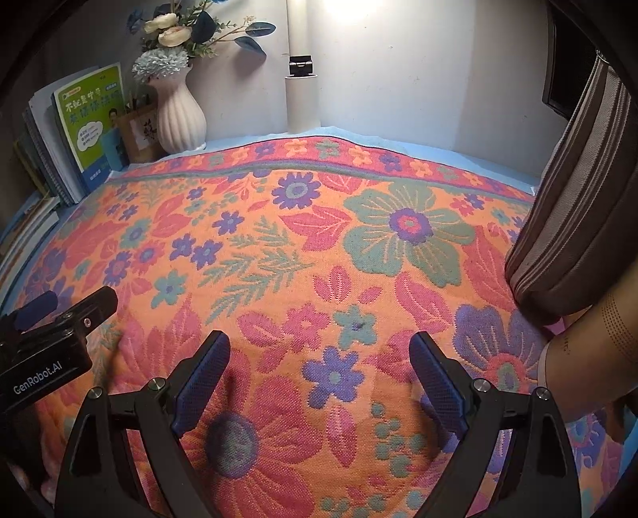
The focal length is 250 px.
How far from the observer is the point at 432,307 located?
0.480ft

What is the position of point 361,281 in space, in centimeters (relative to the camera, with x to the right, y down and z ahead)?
(3.0, 1.0, 16.5)

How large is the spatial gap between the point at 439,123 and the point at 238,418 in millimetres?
464

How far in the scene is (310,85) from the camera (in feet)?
0.87

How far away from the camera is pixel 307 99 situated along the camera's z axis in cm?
27.8

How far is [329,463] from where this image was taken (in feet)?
0.29

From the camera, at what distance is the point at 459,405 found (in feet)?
0.20

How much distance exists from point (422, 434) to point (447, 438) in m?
0.01

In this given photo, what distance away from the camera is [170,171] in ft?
0.96

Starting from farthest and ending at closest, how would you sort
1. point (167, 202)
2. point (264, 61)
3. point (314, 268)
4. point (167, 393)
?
1. point (264, 61)
2. point (167, 202)
3. point (314, 268)
4. point (167, 393)

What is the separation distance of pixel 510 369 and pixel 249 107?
501 millimetres

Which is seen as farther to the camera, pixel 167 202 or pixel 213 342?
pixel 167 202

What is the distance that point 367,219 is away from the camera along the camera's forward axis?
8.20 inches

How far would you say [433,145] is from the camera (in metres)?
0.36

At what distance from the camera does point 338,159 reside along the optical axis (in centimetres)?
25.4

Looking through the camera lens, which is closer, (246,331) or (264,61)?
(246,331)

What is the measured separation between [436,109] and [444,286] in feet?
1.09

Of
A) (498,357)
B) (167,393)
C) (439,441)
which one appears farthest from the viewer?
(498,357)

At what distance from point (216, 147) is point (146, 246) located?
27.6cm

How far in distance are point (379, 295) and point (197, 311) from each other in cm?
12.2

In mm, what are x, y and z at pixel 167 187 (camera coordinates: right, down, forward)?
(-200, -106, 272)

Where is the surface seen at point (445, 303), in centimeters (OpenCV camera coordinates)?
(8.6, 2.5, 14.6)
